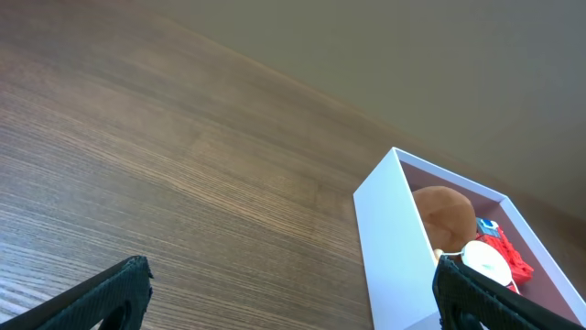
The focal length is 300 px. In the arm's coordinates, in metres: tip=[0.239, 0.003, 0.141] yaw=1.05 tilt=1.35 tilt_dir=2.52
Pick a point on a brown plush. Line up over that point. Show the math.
Brown plush: at (444, 206)
Going straight down, the gripper lands: below the picture
Gap right in the picture: about 0.219 m
Gap up in the picture: about 0.172 m
Picture right, in the arm's axes = (cos(yaw), sin(yaw)) = (cos(1.05), sin(1.05)) = (0.498, 0.867)
Picture up, in the arm's axes = (-sin(yaw), cos(yaw)) = (-0.867, 0.498)
Move = gap right * picture right + gap up * picture up = 0.219 * (0.498, 0.867) + 0.172 * (-0.867, 0.498) = (-0.040, 0.276) m
Target = tip + move = (0.239, 0.003) + (-0.040, 0.276) = (0.199, 0.279) m
Distance to move = sqrt((-0.040)^2 + 0.276^2) = 0.279 m
Lined up before moving (within 0.02 m)? 0.279 >= 0.02, so no
